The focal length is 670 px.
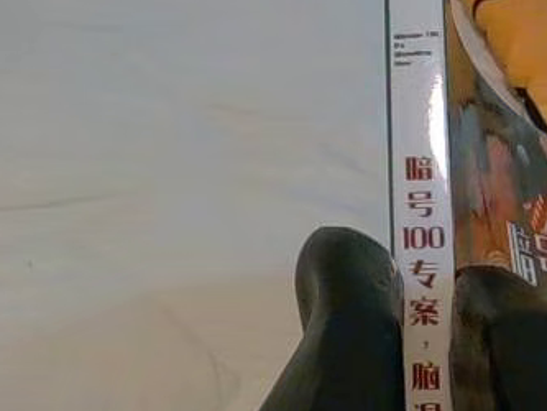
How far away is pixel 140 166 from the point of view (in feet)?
0.923

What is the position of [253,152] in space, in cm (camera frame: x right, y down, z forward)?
(-0.8, -2.3, 29.4)

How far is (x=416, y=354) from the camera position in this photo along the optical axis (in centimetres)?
9.0

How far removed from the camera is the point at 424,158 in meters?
0.101

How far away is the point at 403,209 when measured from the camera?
0.099 metres

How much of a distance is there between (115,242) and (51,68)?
0.113m

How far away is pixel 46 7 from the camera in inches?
14.14

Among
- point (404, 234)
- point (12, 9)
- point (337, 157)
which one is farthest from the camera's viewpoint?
point (12, 9)

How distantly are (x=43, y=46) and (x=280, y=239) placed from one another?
16.0 cm

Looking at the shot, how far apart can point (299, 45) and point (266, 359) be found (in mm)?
190

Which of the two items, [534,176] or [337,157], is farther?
[337,157]

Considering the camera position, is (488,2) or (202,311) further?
(488,2)

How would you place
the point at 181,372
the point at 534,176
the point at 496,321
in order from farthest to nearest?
the point at 181,372, the point at 534,176, the point at 496,321

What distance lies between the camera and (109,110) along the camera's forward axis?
305 mm

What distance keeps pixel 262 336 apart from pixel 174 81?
0.146 metres

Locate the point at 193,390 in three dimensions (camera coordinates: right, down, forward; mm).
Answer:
(-25, 58, 213)

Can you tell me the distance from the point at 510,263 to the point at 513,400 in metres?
0.087

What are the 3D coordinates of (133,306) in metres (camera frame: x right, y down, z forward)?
(-0.047, 0.034, 0.233)

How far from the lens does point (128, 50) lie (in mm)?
339

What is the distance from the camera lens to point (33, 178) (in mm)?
272

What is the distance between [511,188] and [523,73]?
19.7cm

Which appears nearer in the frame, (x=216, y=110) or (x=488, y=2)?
(x=216, y=110)

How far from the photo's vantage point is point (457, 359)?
84mm
